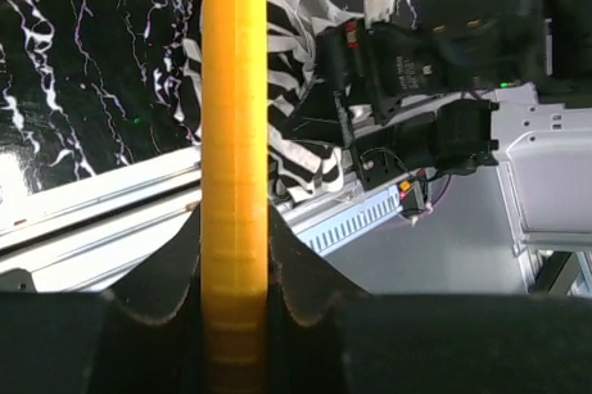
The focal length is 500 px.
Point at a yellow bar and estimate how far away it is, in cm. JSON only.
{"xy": [235, 53], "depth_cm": 8.2}
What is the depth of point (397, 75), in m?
0.42
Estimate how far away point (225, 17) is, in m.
0.08
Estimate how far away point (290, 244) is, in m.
0.10
